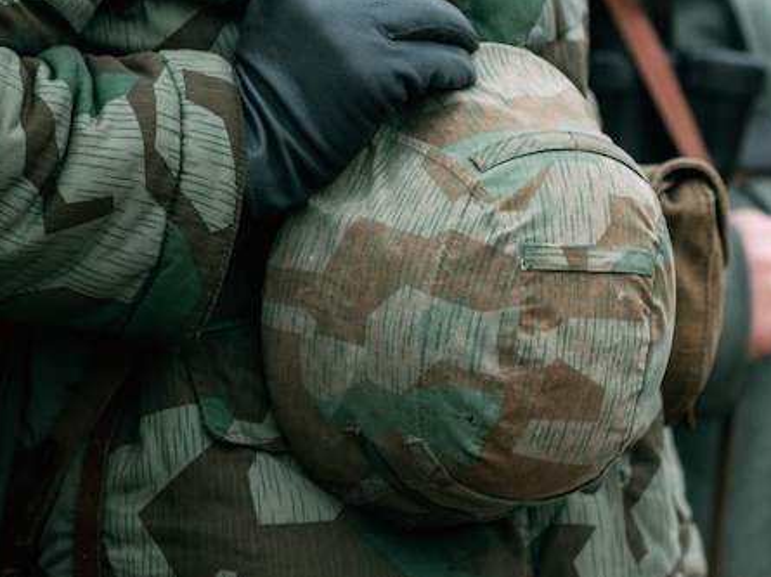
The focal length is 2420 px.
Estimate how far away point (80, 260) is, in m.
1.30
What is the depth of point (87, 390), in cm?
136.4
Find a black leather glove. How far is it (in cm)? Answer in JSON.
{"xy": [340, 56], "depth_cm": 132.0}
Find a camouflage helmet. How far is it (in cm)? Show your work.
Pixel: (472, 305)
Edges: (371, 506), (576, 90)
Apparent size = sqrt((576 - 371)**2 + (506 - 90)**2) = 464 px
Actual size ~ 25.1 cm
Depth = focal length * actual size / apparent size = 2420 * 25.1 / 464 = 130.9 cm
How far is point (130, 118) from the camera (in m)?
1.30
